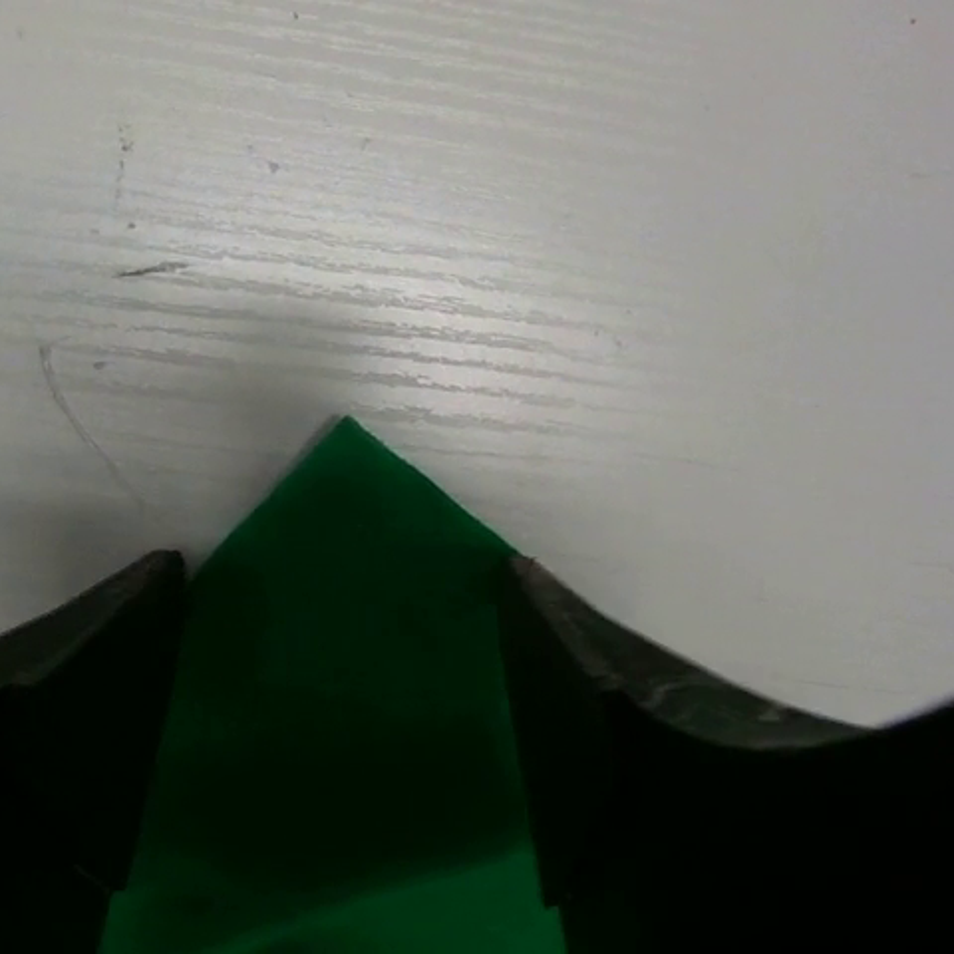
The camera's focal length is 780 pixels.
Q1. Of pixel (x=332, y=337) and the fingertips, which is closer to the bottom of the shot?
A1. the fingertips

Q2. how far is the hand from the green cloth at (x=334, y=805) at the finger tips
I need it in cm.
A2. about 4.8 cm

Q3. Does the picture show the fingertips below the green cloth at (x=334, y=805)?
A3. no

